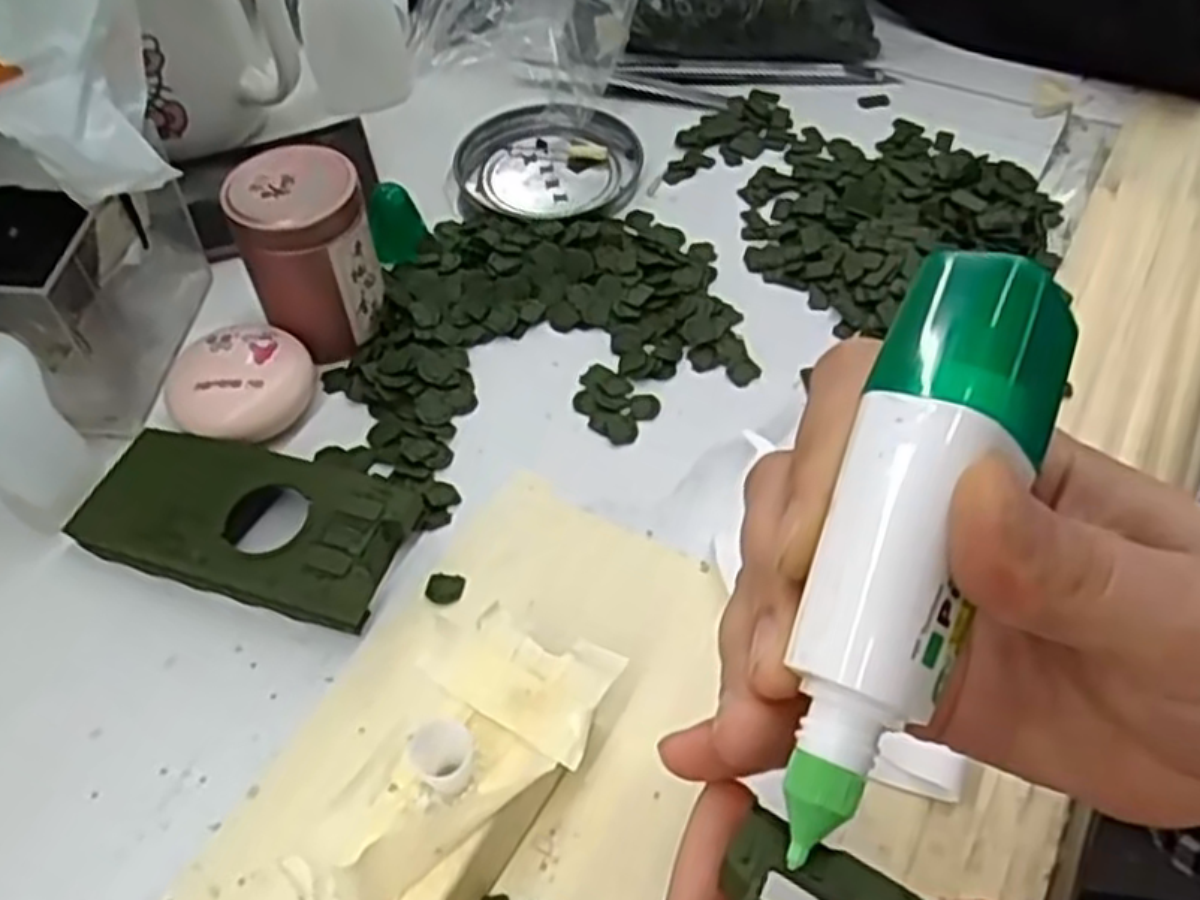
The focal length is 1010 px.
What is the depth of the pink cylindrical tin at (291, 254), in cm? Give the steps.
Endpoints: (272, 148), (351, 356)
Physical size ≈ 7.9 cm
Size in pixels = √((351 - 272)² + (356 - 148)²) = 222 px
Depth = focal length · physical size / size in pixels = 1010 · 7.9 / 222 = 35.9 cm
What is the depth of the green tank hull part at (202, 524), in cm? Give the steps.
Endpoints: (104, 477), (390, 566)
Physical size ≈ 9.4 cm
Size in pixels = √((390 - 104)² + (566 - 477)²) = 300 px
Depth = focal length · physical size / size in pixels = 1010 · 9.4 / 300 = 31.6 cm
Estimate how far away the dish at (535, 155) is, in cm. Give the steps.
Endpoints: (451, 165), (643, 157)
Physical size ≈ 8.4 cm
Size in pixels = √((643 - 451)² + (165 - 157)²) = 192 px
Depth = focal length · physical size / size in pixels = 1010 · 8.4 / 192 = 44.2 cm
